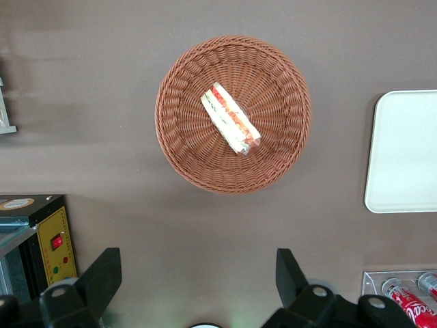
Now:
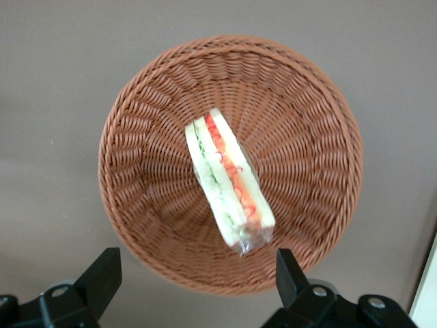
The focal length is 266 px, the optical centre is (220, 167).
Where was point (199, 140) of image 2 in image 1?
[210, 103]
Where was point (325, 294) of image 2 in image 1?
on the gripper
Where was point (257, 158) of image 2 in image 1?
[247, 107]
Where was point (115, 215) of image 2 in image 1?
[172, 158]
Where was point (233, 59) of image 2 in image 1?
[220, 51]
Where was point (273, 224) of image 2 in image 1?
[259, 136]
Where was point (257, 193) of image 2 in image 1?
[248, 123]
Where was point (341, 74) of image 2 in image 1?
[290, 42]
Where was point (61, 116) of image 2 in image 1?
[123, 108]
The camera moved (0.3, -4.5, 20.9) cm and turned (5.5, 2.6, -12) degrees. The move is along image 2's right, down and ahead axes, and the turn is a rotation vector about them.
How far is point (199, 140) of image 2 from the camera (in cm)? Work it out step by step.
Match in image 1: (210, 103)
Lens distortion: small
With the camera's turn undone = (210, 103) rotated by (-5.5, -2.6, 12) degrees = (209, 127)
Disparity in y = 127 - 140 = -13 px
Pixels from centre = 127 - 167 = -40 px
Depth = (focal length · move down - pixels from centre · move ahead) / disparity = (266 · (-4.5) - (-40) · 20.9) / (-13) = (-1197 - (-836)) / (-13) = -361 / (-13) = 27.8 cm
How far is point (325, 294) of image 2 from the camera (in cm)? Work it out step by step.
Match in image 1: it moves with the camera, so can't triangulate
Depth by eye ≈ 10.1 cm
